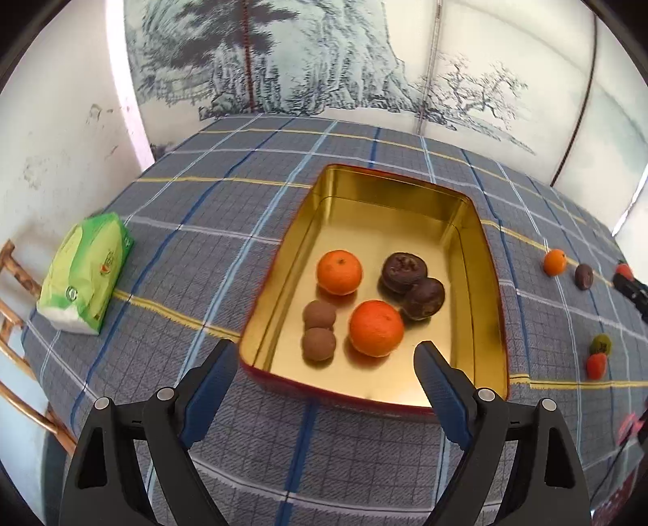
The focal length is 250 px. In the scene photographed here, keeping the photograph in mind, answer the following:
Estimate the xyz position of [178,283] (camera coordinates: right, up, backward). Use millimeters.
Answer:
(-144, -10, -215)

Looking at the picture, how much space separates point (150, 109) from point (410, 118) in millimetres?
887

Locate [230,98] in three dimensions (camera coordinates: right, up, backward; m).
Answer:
(-0.288, 0.534, -0.577)

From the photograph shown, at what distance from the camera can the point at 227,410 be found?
0.150m

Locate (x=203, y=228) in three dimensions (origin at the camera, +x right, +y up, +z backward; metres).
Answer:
(-0.142, 0.054, -0.264)

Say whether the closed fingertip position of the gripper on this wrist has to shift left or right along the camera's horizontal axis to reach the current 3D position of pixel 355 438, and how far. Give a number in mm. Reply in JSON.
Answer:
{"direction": "right", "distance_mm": 21}

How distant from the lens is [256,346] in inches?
6.19

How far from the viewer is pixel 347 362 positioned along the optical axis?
179 mm

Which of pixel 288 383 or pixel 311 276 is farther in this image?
pixel 311 276

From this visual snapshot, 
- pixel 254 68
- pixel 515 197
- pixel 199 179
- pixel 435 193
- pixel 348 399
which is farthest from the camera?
pixel 254 68

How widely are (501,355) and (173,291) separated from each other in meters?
0.284

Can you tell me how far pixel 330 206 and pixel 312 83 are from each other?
19.92 inches

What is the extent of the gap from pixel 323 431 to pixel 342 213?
0.228 metres

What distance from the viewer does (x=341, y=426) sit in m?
0.149

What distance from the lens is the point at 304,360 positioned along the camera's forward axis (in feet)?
0.584

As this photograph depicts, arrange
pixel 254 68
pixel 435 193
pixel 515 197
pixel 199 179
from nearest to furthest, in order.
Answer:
pixel 435 193, pixel 199 179, pixel 515 197, pixel 254 68

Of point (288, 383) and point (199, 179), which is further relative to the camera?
point (199, 179)

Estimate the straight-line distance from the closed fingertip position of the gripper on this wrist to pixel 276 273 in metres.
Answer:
0.071

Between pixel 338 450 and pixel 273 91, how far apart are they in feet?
2.571

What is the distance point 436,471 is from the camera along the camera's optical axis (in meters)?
0.123

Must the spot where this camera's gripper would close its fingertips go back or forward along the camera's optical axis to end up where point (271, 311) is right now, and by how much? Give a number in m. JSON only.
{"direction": "forward", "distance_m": 0.054}

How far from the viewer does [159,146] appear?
0.719m

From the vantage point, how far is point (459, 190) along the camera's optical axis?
0.345 m

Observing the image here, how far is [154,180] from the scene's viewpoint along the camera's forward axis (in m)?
0.344

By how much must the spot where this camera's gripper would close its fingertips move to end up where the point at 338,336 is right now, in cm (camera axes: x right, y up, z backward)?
(1.1, -1.4, -6.2)

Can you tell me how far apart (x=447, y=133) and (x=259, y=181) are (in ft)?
1.869

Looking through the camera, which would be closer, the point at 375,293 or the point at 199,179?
the point at 375,293
